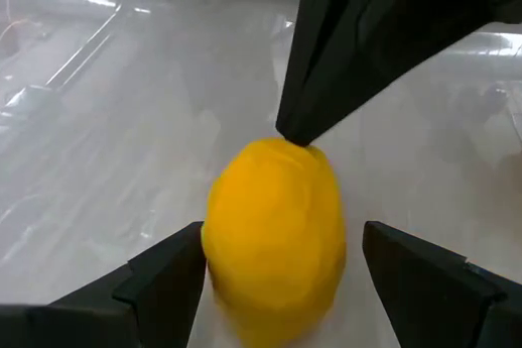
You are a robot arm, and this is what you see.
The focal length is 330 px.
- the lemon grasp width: 1.6 inches.
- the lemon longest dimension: 2.4 inches.
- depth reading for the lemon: 3.3 inches.
